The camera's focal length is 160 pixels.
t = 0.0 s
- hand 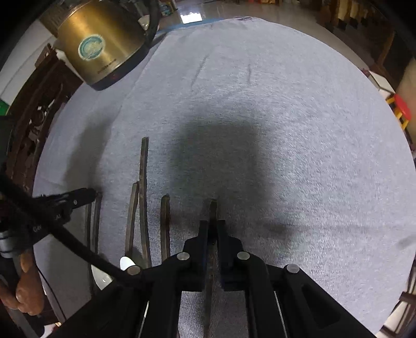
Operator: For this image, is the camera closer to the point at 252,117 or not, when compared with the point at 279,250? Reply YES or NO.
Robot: NO
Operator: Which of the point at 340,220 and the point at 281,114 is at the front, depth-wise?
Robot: point at 340,220
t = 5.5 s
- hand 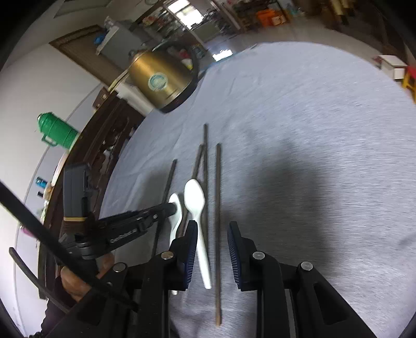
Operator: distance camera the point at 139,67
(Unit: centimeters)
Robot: 32.2
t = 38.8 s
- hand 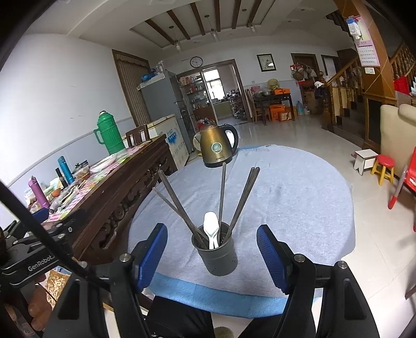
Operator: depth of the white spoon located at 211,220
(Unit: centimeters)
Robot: 30.9
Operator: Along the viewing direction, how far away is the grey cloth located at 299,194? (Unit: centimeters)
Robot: 46.0
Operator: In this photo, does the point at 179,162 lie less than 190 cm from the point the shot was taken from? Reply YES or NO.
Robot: NO
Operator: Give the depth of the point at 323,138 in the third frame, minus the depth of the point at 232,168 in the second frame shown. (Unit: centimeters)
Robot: 197.8
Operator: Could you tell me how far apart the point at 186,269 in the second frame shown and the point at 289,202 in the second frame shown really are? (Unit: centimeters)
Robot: 11.8
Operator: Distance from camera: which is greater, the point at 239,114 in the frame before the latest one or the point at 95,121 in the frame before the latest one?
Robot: point at 95,121 in the frame before the latest one
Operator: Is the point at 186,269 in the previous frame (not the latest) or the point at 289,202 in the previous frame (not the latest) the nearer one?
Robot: point at 186,269 in the previous frame (not the latest)
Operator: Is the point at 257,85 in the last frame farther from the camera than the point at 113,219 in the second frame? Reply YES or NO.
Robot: YES
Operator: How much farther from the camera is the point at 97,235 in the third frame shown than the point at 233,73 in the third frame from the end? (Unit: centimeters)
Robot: 26.8
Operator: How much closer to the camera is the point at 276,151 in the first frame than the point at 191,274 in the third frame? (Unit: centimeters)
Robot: 20.1
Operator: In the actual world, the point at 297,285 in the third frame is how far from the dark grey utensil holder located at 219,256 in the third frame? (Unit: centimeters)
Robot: 23.8
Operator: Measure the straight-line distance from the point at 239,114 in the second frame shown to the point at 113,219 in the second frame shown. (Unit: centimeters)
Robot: 24.1
